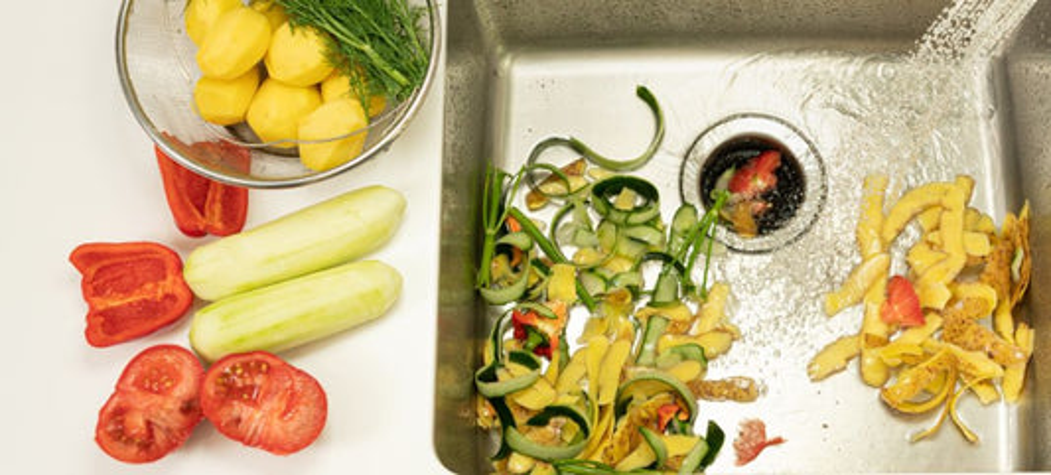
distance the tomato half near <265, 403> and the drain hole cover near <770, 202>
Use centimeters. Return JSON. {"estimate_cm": 45.6}
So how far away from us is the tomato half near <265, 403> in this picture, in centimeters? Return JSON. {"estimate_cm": 90.0}
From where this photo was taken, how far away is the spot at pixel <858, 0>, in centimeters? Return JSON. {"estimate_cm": 112.9}
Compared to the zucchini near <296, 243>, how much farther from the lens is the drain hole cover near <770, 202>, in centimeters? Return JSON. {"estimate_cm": 19.9}
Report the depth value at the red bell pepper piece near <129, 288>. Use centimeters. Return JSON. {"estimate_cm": 95.1}
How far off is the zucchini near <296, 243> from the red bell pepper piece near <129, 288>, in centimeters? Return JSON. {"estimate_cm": 11.8}
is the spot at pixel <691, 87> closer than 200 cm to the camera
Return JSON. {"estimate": true}
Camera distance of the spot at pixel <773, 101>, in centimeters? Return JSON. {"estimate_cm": 117.2}
